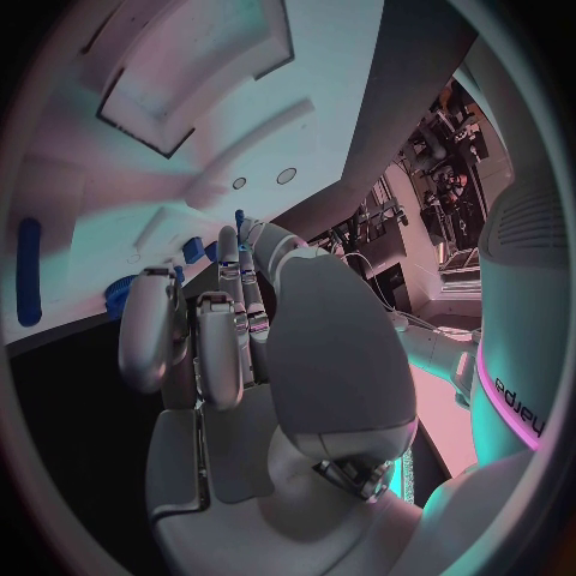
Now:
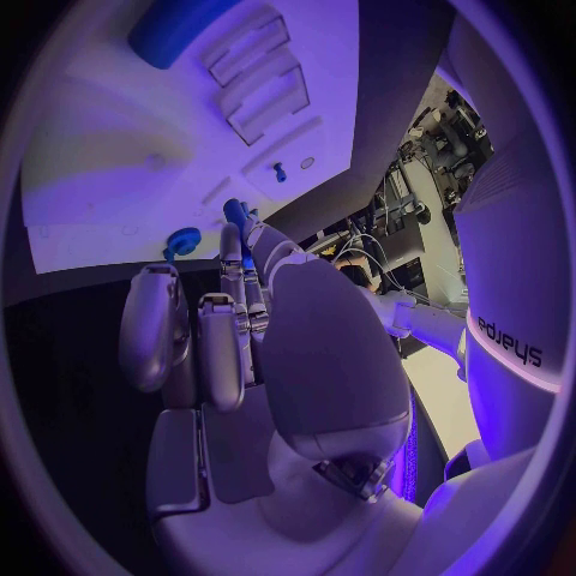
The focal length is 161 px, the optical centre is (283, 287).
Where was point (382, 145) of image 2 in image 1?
[381, 152]
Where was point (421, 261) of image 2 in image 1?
[401, 263]
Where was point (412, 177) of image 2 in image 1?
[392, 181]
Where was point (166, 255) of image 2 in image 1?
[110, 306]
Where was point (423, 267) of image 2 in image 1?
[402, 268]
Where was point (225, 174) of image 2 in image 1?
[156, 204]
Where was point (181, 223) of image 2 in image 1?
[117, 272]
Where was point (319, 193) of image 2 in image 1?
[301, 210]
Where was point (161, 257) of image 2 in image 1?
[107, 305]
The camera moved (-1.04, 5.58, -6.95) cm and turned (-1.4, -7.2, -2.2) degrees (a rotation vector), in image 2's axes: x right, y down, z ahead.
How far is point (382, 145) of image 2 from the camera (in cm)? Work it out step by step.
Match in image 1: (381, 152)
Lens distortion: too large to triangulate
Depth: about 24.0 cm
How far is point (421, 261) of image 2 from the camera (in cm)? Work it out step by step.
Match in image 1: (401, 263)
Lens distortion: too large to triangulate
Depth: about 221.8 cm
